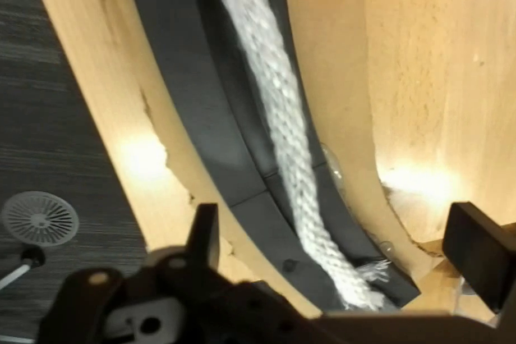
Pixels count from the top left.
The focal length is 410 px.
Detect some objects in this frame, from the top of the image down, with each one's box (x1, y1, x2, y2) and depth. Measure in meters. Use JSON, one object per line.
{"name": "white braided rope", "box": [223, 0, 388, 310], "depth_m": 0.178}
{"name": "black curved track", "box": [136, 0, 419, 311], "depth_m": 0.192}
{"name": "round floor vent", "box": [2, 191, 79, 247], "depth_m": 1.372}

